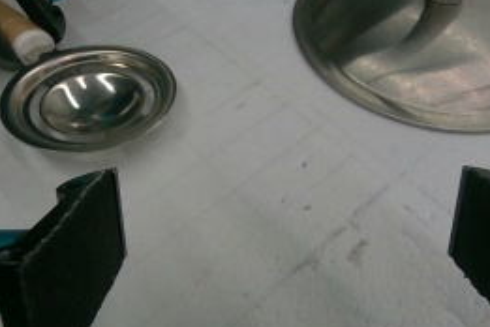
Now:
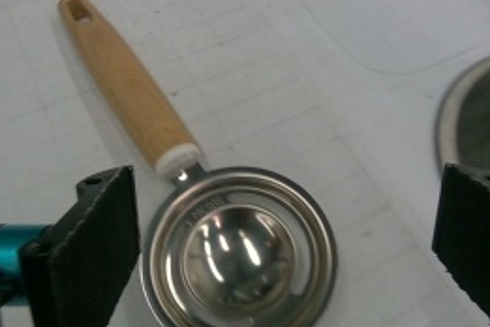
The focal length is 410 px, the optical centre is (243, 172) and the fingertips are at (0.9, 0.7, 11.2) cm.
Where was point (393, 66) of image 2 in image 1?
out of view
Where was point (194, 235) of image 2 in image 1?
[52, 91]
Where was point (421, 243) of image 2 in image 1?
[291, 103]
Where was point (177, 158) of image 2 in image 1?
[30, 41]
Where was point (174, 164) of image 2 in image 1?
[29, 46]
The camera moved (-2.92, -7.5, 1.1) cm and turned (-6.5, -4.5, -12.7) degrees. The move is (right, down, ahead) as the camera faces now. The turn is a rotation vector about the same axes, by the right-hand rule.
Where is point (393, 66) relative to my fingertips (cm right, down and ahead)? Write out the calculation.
Same point in image 1: out of view, so can't triangulate
Estimated depth ≈ 21.4 cm
Right of the camera = (x − centre x) × depth / focal length = (393 − 243) × 21.4 / 410 = 7.8 cm
Down from the camera = (y − centre y) × depth / focal length = (66 − 172) × 21.4 / 410 = -5.5 cm
Offset = (right, down, depth) − fingertips = (7.8, -5.5, 21.4) − (0.9, 0.7, 11.2) = (6.9, -6.2, 10.2) cm
Between the fingers? no
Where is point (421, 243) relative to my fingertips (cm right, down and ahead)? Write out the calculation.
Same point in image 1: (291, 103)
Lens distortion: small
Corrected for the turn = (291, 103) rotated by (6.5, 4.5, 12.7) degrees = (345, 70)
Disparity in y = 70 − 243 = -173 px
Pixels from centre = 70 − 172 = -102 px
Depth = (focal length × move down − pixels from centre × move ahead) / disparity = (410 × (-7.5) − (-102) × 1.1) / (-173) = (-3075 − (-112.2)) / (-173) = -2962.8 / (-173) = 17.1 cm
Right of the camera = (x − centre x) × depth / focal length = (421 − 243) × 17.1 / 410 = 7.4 cm
Down from the camera = (y − centre y) × depth / focal length = (243 − 172) × 17.1 / 410 = 3.0 cm
Offset = (right, down, depth) − fingertips = (7.4, 3.0, 17.1) − (0.9, 0.7, 11.2) = (6.5, 2.3, 5.9) cm
Between the fingers? no
